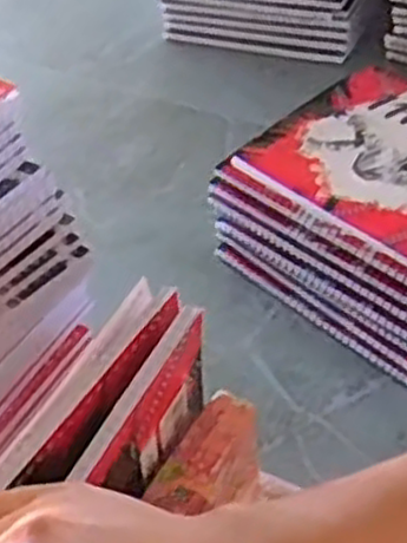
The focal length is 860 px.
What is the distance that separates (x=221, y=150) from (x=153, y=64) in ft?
0.60

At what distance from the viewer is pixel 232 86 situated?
83.3 centimetres

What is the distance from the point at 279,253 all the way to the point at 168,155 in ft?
0.67

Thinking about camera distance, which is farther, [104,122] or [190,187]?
[104,122]

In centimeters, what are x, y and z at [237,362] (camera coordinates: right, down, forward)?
(2.4, 6.2, 58.2)

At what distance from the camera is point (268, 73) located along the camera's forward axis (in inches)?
33.66

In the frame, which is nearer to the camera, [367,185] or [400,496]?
[400,496]

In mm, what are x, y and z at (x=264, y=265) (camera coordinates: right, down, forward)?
(46, -5, 634)

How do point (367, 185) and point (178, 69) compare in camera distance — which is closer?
point (367, 185)

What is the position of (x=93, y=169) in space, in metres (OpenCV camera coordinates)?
(-0.094, -0.088, 0.766)

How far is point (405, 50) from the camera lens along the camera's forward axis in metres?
0.82

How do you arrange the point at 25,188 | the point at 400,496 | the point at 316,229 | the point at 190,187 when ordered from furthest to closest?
the point at 190,187
the point at 316,229
the point at 25,188
the point at 400,496

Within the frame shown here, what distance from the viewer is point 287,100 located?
0.79 m

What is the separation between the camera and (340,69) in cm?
84.7

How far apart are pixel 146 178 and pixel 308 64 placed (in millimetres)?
224

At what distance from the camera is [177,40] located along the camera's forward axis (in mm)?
910

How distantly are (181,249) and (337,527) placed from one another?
390 millimetres

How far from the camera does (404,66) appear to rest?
0.84m

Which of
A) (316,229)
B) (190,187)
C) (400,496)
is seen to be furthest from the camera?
(190,187)

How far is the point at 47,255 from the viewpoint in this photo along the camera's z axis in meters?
0.46

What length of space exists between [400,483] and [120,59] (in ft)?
2.20

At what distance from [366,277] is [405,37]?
366mm

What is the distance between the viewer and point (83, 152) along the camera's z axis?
78.3cm
